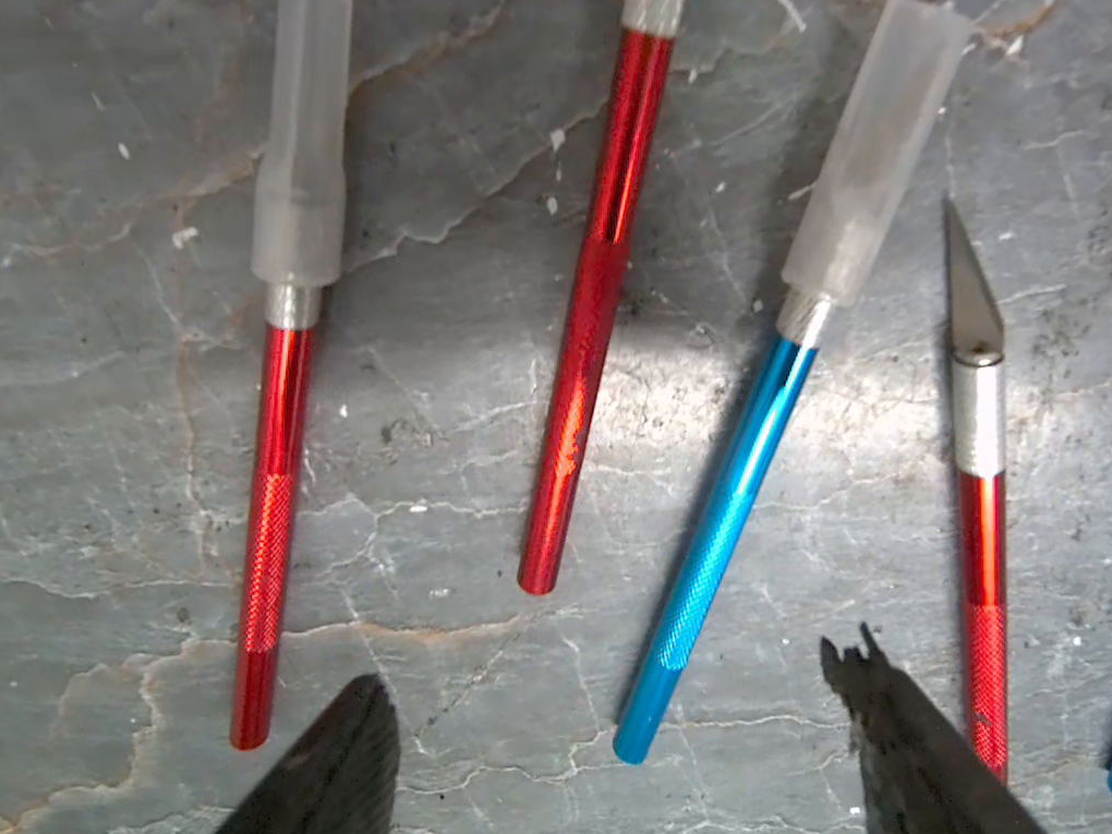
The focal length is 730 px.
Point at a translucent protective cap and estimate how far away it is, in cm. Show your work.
Position in the image: (902, 94)
Edge pixels: (835, 133), (915, 165)
Size in the image = sqrt((915 - 835)^2 + (165 - 133)^2) = 86 px
Real size: about 1.2 cm
Depth = focal length * real size / size in the image = 730 * 1.2 / 86 = 10.2 cm
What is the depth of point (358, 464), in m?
0.13
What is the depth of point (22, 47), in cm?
10.9
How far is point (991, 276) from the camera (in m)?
0.12
